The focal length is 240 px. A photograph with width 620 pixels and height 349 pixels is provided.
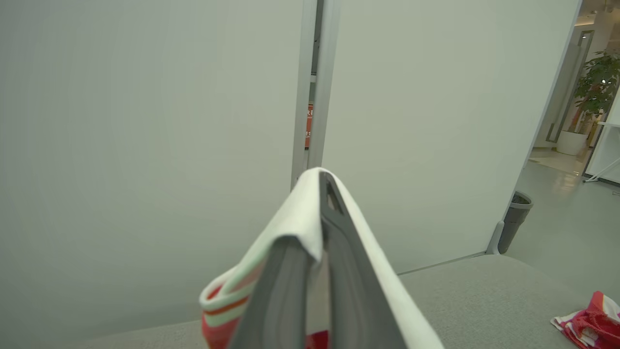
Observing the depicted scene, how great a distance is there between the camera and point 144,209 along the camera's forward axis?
512mm

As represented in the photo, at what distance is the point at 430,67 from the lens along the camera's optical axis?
64.8 cm

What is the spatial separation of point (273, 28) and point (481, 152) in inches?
32.65

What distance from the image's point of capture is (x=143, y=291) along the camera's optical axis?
1.874 ft

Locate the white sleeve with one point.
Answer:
(300, 218)

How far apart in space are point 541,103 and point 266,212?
1110 millimetres

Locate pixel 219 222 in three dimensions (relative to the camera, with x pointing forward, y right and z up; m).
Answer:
(0.584, -0.224, -0.139)

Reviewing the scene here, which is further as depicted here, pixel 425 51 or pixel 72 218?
pixel 425 51

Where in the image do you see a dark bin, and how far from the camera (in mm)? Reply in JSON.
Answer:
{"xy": [515, 218], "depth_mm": 1137}

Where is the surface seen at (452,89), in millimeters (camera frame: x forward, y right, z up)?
(704, 431, 231)

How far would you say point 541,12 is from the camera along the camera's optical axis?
0.73 m

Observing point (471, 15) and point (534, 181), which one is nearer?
point (471, 15)

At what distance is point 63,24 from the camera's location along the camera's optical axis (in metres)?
0.36

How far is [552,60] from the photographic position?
0.83 m

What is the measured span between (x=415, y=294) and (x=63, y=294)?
0.77 metres

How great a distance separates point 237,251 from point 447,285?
50.4cm

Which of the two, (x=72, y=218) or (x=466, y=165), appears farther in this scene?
(x=466, y=165)

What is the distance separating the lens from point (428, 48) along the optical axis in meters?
0.63

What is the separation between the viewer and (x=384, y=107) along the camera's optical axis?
0.64m
